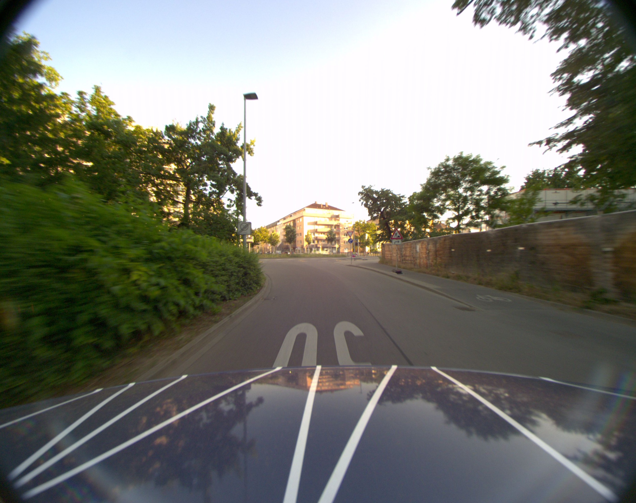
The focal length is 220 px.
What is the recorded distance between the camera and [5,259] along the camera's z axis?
2034mm

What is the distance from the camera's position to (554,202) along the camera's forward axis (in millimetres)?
27351

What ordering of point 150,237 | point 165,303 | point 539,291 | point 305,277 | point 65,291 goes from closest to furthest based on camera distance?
point 65,291, point 165,303, point 150,237, point 539,291, point 305,277

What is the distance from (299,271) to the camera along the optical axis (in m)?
18.2

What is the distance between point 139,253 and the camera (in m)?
3.83

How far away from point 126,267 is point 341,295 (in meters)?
6.66

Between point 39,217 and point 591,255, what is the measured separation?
1077cm

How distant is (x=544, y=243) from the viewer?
698 centimetres

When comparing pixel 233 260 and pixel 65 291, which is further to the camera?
pixel 233 260

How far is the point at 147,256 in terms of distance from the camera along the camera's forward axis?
3935 millimetres

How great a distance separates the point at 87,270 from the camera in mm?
2597

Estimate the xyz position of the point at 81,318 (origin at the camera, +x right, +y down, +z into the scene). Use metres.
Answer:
(-2.67, 0.72, 2.50)

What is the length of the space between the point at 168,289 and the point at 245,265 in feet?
13.7

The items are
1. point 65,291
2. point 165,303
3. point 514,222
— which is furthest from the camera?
point 514,222

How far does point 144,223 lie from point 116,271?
53.3 inches

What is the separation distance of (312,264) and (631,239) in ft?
70.6

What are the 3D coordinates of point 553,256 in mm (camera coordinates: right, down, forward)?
(7021, 86, 6691)

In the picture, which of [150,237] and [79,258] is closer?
[79,258]

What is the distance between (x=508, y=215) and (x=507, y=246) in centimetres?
357

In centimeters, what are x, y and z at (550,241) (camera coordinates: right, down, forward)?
(702, -38, 677)

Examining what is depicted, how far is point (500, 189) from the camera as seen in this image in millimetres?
12799

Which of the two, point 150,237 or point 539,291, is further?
point 539,291

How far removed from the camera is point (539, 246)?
23.5ft
